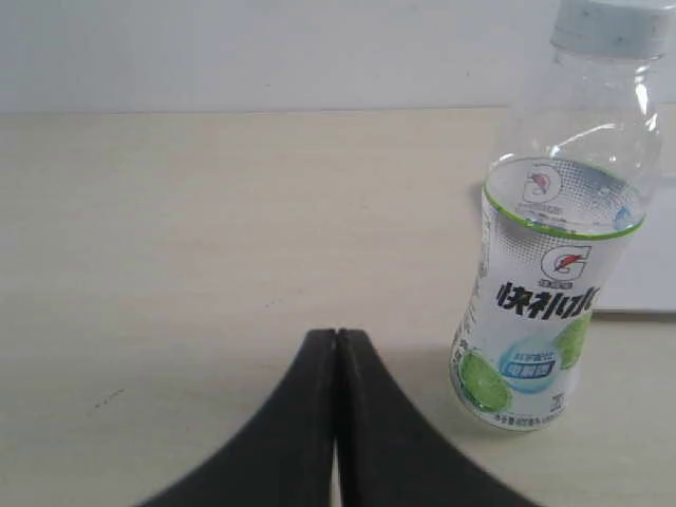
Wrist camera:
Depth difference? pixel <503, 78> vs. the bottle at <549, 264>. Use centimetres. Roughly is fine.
Approximately 44 cm.
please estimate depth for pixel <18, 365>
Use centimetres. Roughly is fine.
Its depth is about 34 cm.
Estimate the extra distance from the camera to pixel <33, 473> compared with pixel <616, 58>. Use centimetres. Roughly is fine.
Something like 9 cm.
